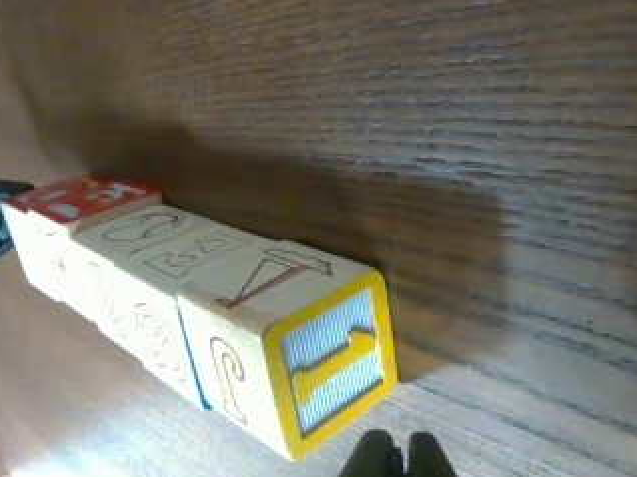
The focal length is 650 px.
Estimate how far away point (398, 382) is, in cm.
14.1
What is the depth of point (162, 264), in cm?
15.0
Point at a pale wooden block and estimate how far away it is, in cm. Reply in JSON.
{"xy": [284, 308], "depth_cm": 12.2}
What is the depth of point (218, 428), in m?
0.229
